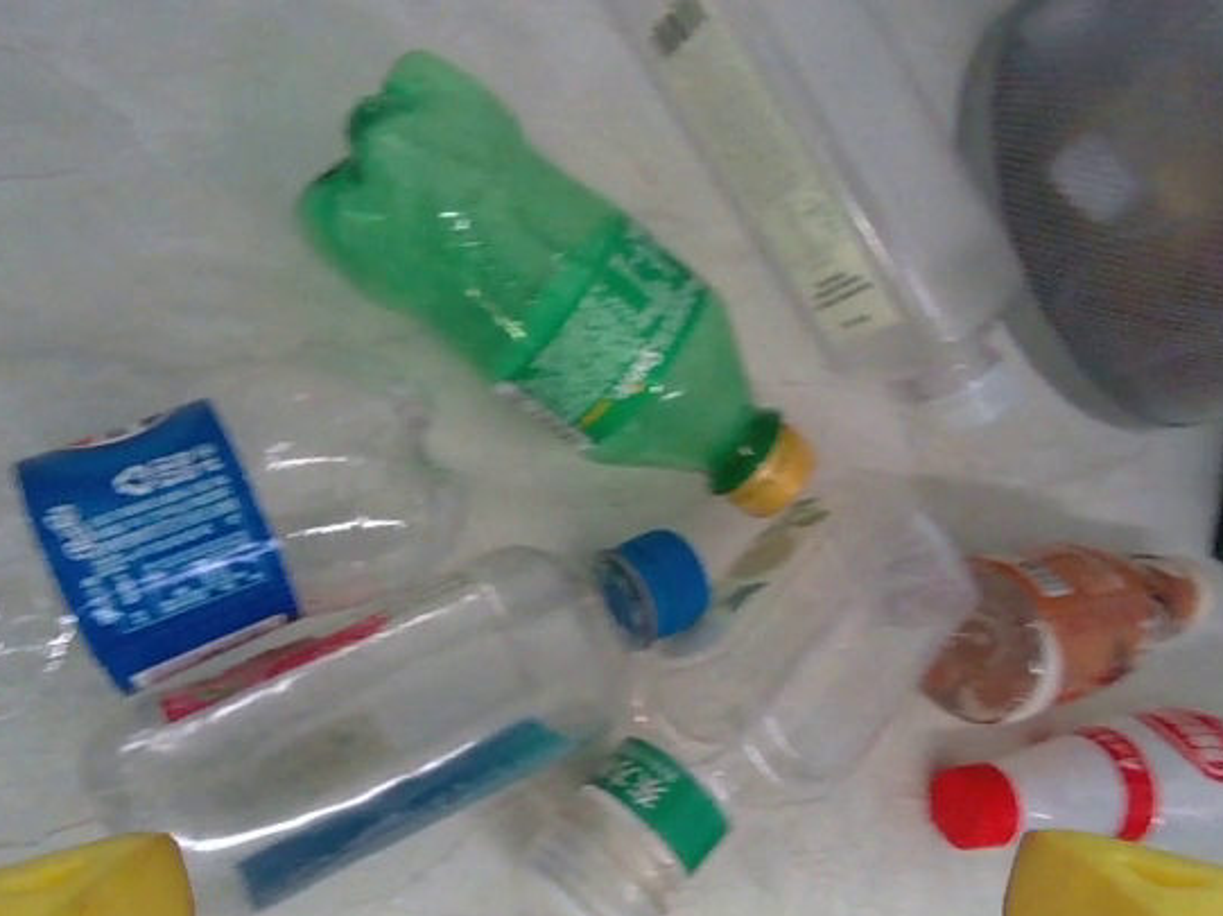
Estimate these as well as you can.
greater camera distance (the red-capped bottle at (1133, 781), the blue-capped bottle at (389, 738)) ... the red-capped bottle
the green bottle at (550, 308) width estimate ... 6 cm
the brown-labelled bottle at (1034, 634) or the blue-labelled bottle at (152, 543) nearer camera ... the blue-labelled bottle
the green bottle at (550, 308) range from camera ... 22 cm
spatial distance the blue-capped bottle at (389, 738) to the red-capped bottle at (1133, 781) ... 28 cm
